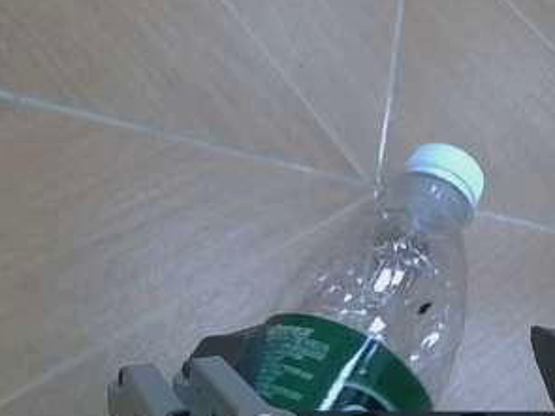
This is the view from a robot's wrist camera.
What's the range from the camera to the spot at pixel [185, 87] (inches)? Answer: 13.2
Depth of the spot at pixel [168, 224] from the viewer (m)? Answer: 0.300
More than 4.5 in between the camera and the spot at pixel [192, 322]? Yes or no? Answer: Yes
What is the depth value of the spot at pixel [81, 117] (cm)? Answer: 31.8
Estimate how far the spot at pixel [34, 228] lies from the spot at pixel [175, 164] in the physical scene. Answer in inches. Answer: 2.4
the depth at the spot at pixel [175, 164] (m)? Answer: 0.314
